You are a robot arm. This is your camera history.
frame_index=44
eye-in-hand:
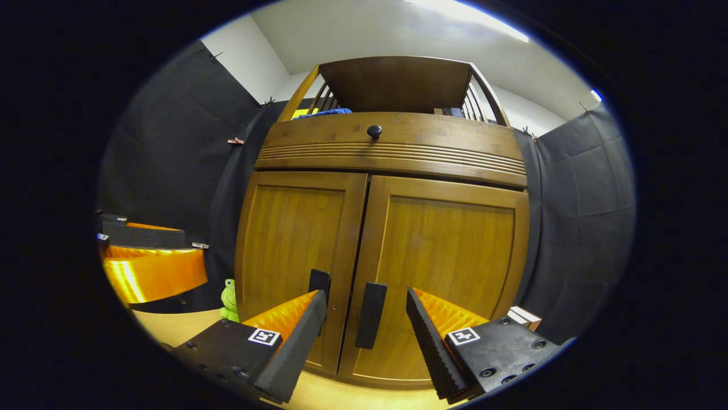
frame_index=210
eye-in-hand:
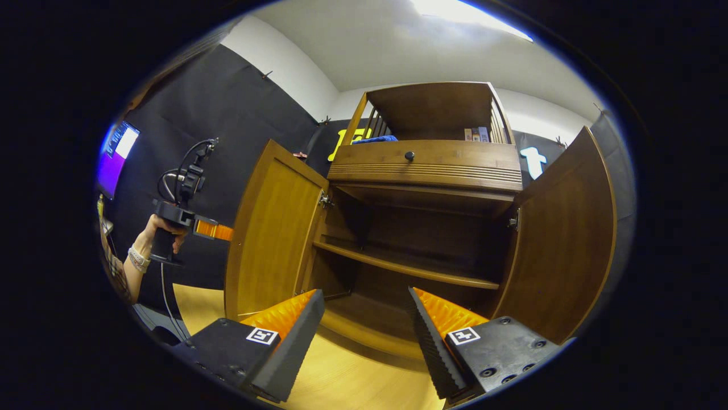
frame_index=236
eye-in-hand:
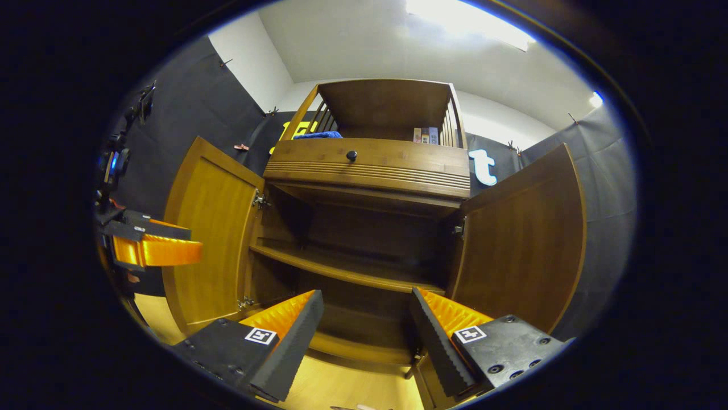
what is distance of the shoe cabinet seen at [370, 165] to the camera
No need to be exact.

About 432 mm

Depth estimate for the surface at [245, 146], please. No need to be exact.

About 1018 mm

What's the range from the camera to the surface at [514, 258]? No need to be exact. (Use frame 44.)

About 211 mm

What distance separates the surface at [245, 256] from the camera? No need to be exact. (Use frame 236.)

About 423 mm

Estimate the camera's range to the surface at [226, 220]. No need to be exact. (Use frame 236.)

About 344 mm

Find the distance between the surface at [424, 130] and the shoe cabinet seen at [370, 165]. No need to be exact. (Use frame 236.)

About 443 mm

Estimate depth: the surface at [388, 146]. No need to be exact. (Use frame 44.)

About 303 mm

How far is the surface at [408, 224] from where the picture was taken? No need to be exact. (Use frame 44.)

About 267 mm

